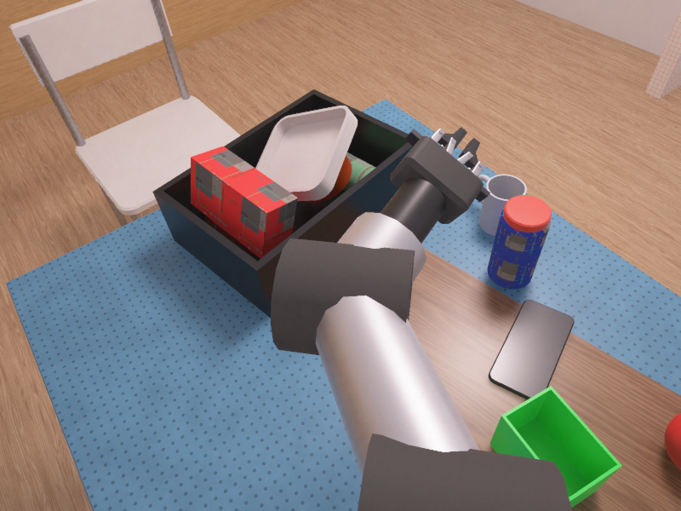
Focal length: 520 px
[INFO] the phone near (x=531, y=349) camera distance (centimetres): 76
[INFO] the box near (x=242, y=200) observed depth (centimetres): 79
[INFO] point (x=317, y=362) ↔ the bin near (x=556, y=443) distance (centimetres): 34
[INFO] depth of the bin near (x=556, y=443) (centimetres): 67
